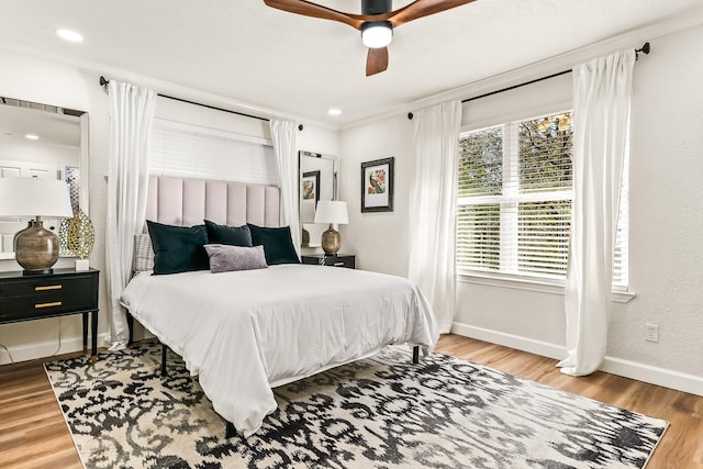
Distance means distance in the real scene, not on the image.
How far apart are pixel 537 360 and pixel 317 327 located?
209cm

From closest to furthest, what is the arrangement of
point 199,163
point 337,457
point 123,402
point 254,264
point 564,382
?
point 337,457 < point 123,402 < point 564,382 < point 254,264 < point 199,163

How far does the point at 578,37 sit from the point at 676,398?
261cm

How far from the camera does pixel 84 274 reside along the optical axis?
303 cm

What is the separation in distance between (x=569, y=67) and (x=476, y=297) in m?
2.22

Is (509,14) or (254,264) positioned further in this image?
(254,264)

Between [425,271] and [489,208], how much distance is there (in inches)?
37.4

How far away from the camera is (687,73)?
2664 millimetres

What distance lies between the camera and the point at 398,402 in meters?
2.42

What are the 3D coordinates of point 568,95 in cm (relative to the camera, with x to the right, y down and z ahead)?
(184, -118, 325)

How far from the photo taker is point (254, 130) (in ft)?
15.0

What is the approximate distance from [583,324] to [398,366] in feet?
4.82

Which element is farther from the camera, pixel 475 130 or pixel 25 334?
pixel 475 130

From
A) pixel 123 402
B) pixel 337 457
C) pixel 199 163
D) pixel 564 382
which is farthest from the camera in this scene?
pixel 199 163

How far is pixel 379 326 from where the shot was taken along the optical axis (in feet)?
8.79

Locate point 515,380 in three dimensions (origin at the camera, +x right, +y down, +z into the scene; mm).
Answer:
(1205, 1072, 2812)

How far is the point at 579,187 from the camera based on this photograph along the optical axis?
3029 mm

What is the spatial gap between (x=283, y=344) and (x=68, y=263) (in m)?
2.39

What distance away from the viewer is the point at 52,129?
3232 mm

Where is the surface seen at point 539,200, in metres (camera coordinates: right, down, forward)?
(1.70, -0.31, 3.46)

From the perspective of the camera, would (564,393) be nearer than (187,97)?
Yes

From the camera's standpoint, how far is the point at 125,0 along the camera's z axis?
2.40 m

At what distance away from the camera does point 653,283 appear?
9.14 feet
